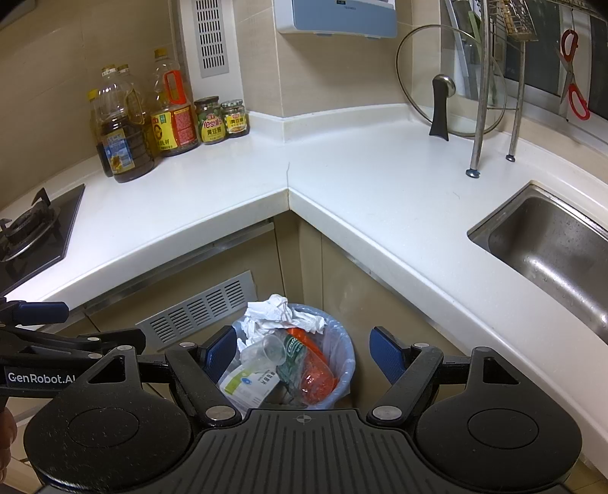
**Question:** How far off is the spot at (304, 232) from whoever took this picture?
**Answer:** The camera is 49.9 cm from the spot at (304, 232).

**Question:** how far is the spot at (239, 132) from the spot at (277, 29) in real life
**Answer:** The distance is about 30.8 cm.

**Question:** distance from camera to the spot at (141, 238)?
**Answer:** The spot at (141, 238) sits about 35.9 cm away.

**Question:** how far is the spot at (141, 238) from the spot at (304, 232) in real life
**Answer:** approx 27.1 cm

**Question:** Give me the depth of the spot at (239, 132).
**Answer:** Depth: 69.3 cm.

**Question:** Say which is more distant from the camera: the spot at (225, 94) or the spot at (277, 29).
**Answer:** The spot at (225, 94) is farther.

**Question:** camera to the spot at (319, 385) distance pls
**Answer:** It's roughly 45.0 cm from the lens.

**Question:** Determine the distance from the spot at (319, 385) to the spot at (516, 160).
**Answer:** About 70.3 cm.

